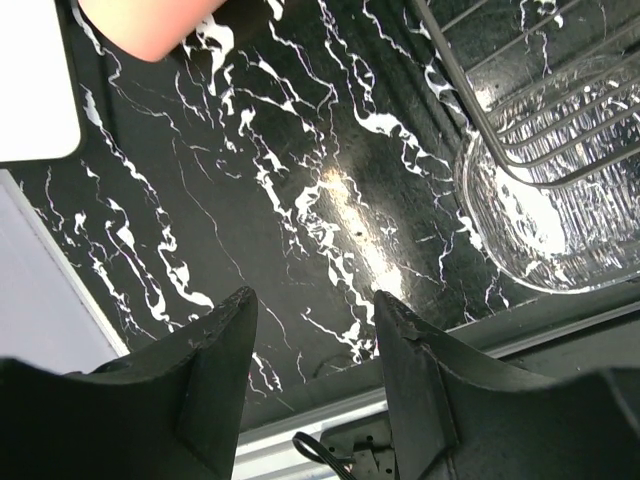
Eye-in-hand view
The surface at (484, 187) sits 0.286 m from the camera.
The surface at (79, 237) sits 0.365 m from the camera.
The surface at (98, 77) is at a depth of 0.317 m.
Comparing the surface at (157, 461) and the surface at (343, 334), the more distant object is the surface at (343, 334).
From where the picture was taken, the surface at (80, 139) is about 0.312 m away.
Relative to the camera, the surface at (488, 310) sits at a depth of 0.312 m.
Measured in 3D, the distance from the surface at (80, 139) to the surface at (98, 77) is 0.054 m.
A straight line from the surface at (488, 310) to the surface at (79, 237) would be 0.371 m long.
